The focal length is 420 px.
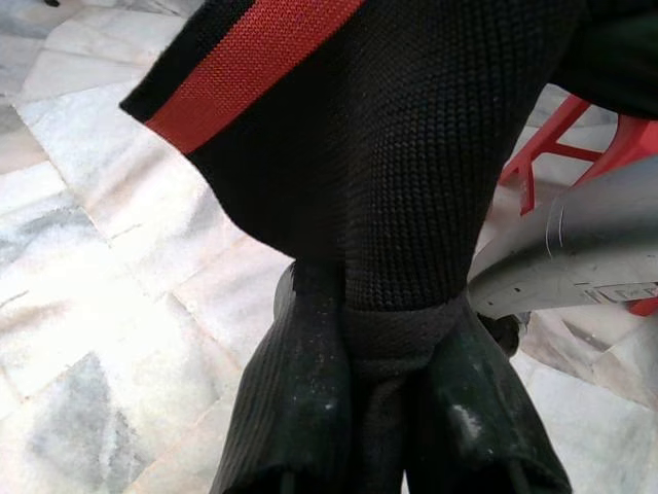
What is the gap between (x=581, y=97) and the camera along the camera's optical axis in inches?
24.53

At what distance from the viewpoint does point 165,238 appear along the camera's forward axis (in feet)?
3.052

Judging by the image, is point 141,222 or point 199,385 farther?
point 141,222

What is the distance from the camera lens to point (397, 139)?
0.059 meters

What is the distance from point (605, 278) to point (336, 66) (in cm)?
33.3

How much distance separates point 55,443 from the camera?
0.722m

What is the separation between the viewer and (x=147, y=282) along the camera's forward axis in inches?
34.55

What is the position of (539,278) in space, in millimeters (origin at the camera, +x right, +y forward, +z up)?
(180, 362, -28)

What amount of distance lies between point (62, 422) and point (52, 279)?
0.977 ft

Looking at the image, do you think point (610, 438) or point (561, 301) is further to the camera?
point (610, 438)

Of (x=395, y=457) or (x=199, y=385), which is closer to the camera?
(x=395, y=457)

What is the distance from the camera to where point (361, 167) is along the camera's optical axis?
0.219 ft

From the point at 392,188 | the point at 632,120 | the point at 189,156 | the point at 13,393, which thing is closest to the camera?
the point at 392,188

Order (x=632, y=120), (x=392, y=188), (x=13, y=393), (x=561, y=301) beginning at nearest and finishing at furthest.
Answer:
(x=392, y=188), (x=561, y=301), (x=632, y=120), (x=13, y=393)

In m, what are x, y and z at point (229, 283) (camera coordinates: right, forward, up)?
(-0.221, 0.886, -0.080)

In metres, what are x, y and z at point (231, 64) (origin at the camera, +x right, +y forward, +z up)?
(-0.019, 0.076, 0.033)

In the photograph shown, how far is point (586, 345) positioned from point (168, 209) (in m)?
0.990

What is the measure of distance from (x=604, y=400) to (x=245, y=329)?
0.753 meters

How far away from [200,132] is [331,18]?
0.121 ft

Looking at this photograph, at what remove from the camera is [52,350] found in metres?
0.798

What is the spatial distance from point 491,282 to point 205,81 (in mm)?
378

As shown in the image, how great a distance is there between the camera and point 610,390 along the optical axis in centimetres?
86.4

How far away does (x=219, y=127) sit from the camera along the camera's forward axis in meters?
0.086
